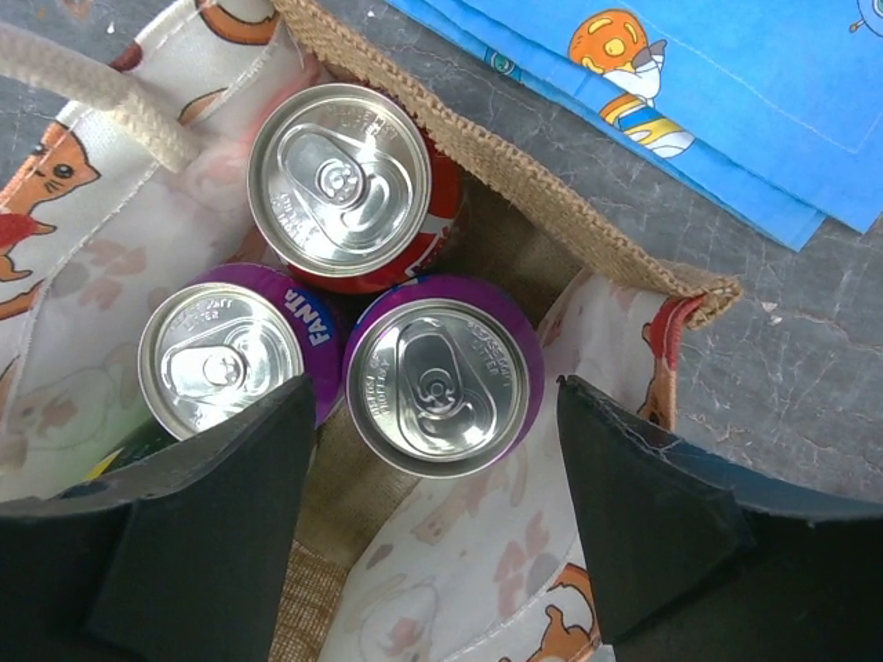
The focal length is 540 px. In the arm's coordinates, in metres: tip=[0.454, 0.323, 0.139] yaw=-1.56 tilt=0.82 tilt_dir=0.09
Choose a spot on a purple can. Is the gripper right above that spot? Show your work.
Purple can: at (439, 375)
Going straight down, the gripper lands at: (436, 389)
Offset right in the image: about 0.001 m
Offset up in the image: about 0.004 m
Image right, in the arm's axes = (cos(yaw), sin(yaw)) = (cos(-1.56), sin(-1.56)) = (0.011, -1.000)
Image up, in the arm's axes = (-sin(yaw), cos(yaw)) = (1.000, 0.011)
Move = offset right * image right + offset up * image up = 0.001 * (0.011, -1.000) + 0.004 * (1.000, 0.011) = (0.004, -0.001) m
Target = tip + move = (0.454, 0.323) + (0.004, -0.001) = (0.458, 0.322) m
Distance to move = sqrt(0.004^2 + (-0.001)^2) = 0.004 m
Lined up (within 0.02 m)? 0.004 < 0.02, so yes
